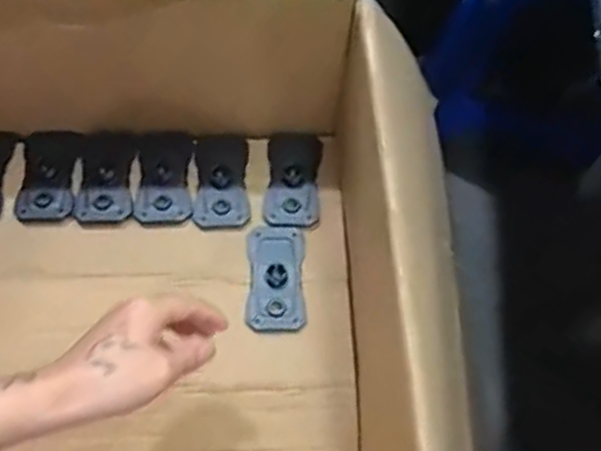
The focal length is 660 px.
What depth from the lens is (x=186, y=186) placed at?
0.71 meters

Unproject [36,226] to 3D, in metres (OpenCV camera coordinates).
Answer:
(-0.281, 0.002, 0.692)

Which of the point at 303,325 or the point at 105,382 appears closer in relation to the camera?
the point at 105,382

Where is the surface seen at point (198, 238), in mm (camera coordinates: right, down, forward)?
(-108, 13, 693)

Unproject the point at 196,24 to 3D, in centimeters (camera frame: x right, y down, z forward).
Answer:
(-9.5, -18.3, 59.6)

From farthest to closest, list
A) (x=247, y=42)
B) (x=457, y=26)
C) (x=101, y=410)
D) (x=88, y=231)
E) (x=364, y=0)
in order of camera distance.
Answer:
(x=457, y=26), (x=88, y=231), (x=247, y=42), (x=364, y=0), (x=101, y=410)

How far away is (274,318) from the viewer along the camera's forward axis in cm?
66.1

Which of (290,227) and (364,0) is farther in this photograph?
(290,227)

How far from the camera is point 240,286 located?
0.67m

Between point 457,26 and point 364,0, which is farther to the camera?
point 457,26

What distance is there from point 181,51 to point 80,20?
3.82 inches

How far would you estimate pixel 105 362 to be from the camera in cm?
41.4

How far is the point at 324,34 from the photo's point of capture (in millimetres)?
585

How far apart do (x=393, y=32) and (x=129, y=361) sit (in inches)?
13.85

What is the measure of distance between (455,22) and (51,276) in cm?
61.7

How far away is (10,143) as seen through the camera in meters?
0.72

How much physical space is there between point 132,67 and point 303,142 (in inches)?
7.98

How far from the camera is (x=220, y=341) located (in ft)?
2.13

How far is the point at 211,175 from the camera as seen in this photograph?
2.330 ft

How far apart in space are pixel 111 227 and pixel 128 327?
0.948ft

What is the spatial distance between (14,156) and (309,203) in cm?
32.8

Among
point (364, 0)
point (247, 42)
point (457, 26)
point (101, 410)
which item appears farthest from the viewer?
point (457, 26)

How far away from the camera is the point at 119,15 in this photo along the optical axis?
589 mm
